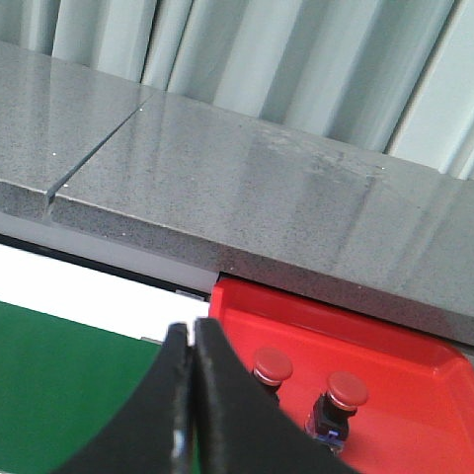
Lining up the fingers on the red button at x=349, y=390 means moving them 13.5 cm to the right and 21.5 cm down.
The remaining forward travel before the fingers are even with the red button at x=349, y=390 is 25.5 cm.
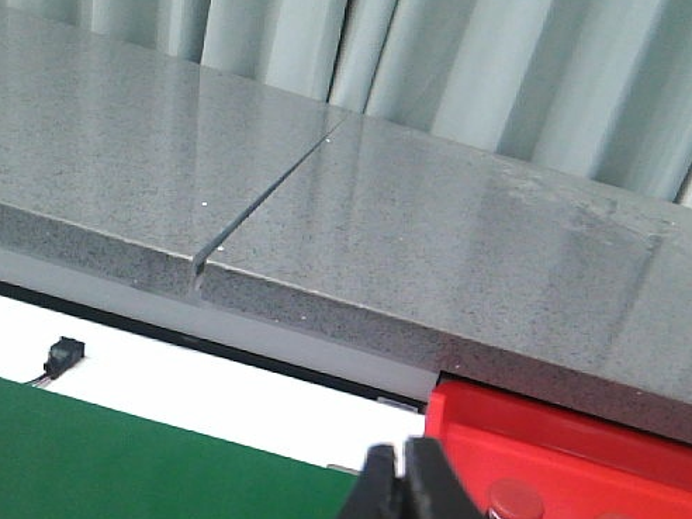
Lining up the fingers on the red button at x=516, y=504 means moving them 6.9 cm to the right and 19.8 cm down.
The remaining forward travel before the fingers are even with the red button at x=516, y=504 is 26.6 cm.
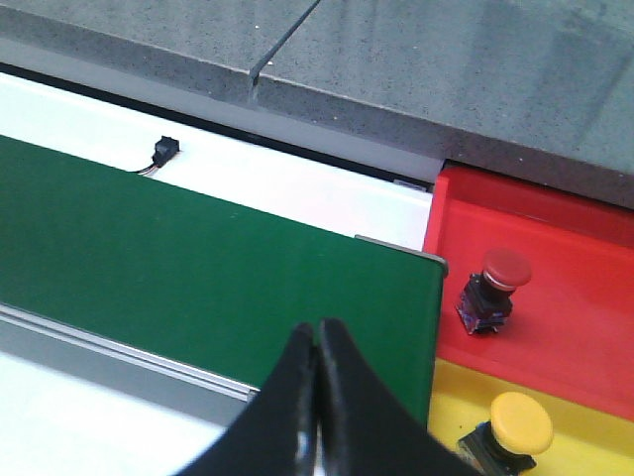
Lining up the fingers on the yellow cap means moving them 12.2 cm to the right and 14.5 cm down.
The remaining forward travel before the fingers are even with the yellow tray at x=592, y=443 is 19.4 cm.
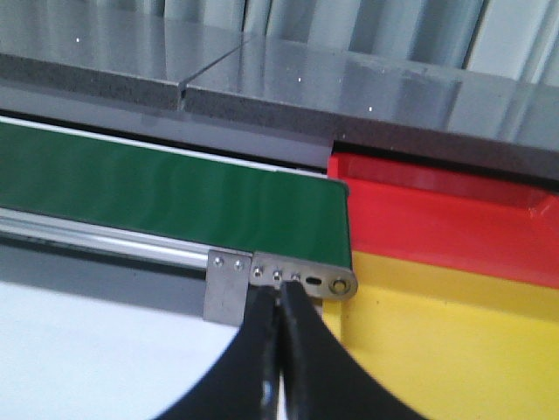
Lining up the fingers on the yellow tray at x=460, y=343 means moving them 15.1 cm to the right and 17.1 cm down.
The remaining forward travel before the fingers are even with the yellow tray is 20.4 cm.
